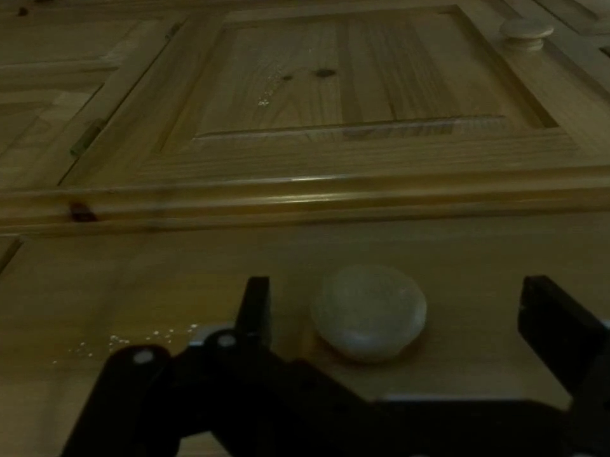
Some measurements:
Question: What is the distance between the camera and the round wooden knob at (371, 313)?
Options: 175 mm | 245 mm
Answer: 175 mm

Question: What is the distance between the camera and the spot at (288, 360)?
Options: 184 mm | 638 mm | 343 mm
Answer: 184 mm

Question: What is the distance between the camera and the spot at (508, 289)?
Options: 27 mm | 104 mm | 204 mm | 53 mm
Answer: 204 mm

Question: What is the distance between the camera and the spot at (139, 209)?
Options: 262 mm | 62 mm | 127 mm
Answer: 262 mm

